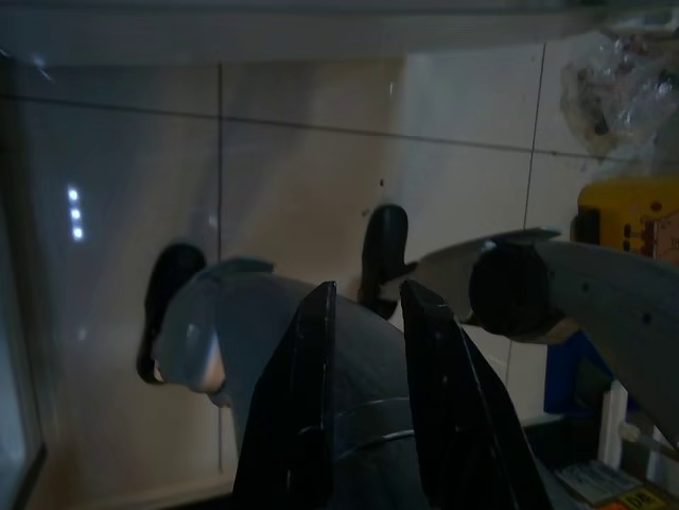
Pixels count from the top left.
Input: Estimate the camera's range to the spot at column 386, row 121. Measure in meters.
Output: around 0.69 m
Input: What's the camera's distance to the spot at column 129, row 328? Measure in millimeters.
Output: around 584 mm
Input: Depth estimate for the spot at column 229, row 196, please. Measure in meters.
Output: around 0.61 m
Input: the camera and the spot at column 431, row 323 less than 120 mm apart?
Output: yes
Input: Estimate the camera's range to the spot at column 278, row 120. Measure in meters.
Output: around 0.62 m
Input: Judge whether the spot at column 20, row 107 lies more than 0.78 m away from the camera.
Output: no
